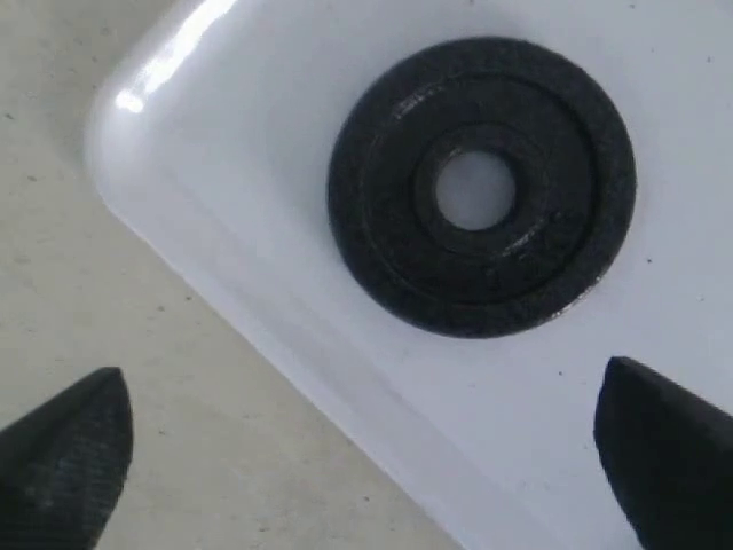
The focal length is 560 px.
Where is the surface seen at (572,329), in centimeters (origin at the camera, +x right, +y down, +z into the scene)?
(6.8, 2.5, 18.5)

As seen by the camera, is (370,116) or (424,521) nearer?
(370,116)

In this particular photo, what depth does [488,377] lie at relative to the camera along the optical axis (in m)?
0.188

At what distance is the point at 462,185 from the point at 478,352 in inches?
2.19

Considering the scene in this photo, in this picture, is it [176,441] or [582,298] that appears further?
[176,441]

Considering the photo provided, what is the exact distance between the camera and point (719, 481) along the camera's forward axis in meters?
0.084

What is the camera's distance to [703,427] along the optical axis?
0.088 m

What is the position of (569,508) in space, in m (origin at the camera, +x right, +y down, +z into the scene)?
(0.069, 0.086, 0.190)

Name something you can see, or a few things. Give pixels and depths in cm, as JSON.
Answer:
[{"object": "black plate", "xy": [481, 276], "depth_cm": 17.2}, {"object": "white tray", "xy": [288, 288], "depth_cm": 18.8}]

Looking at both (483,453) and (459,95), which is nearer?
(459,95)

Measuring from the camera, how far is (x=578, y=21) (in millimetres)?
178

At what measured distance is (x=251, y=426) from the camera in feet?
0.634

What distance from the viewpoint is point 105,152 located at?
0.183 m

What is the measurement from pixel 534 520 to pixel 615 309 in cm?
7.6

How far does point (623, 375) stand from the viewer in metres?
0.110

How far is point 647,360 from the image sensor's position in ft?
0.607

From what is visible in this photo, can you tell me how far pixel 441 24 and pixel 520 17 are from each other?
25 mm

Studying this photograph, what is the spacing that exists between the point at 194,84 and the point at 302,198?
0.051 meters
